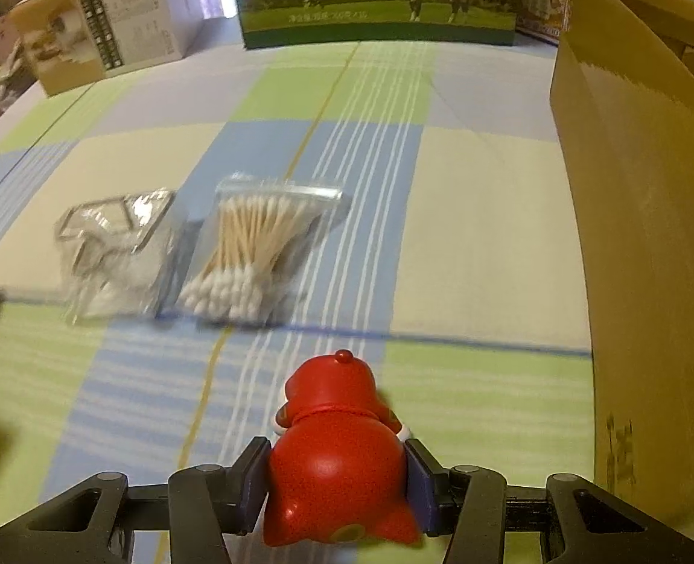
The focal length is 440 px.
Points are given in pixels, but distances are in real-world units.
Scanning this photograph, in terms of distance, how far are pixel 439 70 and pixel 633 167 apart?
0.251 metres

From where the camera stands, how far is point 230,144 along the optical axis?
0.999 ft

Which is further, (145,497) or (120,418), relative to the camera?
(120,418)

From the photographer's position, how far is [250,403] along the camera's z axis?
183mm

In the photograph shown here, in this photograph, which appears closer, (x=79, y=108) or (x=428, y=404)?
(x=428, y=404)

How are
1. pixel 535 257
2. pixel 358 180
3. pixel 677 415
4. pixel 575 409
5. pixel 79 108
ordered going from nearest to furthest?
1. pixel 677 415
2. pixel 575 409
3. pixel 535 257
4. pixel 358 180
5. pixel 79 108

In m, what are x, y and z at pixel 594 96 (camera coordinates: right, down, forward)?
(0.135, -0.107, 0.208)

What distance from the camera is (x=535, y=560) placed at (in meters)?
0.129

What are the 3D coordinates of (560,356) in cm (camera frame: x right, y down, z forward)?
(9.8, 3.2, 18.8)

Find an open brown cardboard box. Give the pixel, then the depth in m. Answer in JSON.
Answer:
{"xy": [688, 262], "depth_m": 0.107}

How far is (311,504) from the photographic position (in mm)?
107

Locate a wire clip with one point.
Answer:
(120,256)

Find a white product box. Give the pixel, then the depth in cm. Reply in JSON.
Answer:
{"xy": [108, 39], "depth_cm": 38.5}

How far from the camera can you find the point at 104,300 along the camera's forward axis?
221 millimetres

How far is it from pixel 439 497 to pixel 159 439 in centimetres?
13.2

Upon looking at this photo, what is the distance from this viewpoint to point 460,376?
18.6 cm

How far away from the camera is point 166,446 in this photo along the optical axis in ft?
0.563

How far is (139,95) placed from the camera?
37.8 centimetres

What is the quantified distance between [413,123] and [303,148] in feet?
0.265

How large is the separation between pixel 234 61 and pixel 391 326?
0.335 meters
